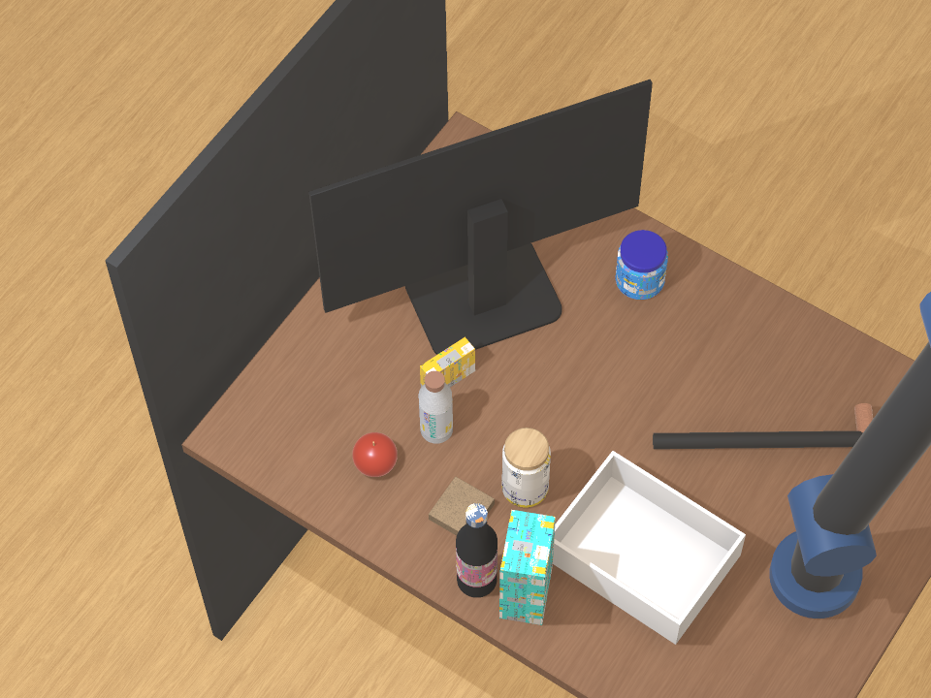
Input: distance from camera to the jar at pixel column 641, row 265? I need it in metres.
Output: 3.37 meters
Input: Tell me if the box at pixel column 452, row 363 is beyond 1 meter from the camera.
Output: yep
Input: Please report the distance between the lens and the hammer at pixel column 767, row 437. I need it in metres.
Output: 3.30 meters
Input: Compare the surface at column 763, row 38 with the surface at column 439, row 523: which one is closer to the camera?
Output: the surface at column 439, row 523
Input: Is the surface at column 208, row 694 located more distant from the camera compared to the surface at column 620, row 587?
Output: yep
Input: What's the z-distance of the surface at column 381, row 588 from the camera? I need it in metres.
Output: 4.10 meters
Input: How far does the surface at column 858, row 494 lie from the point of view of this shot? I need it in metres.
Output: 2.90 meters
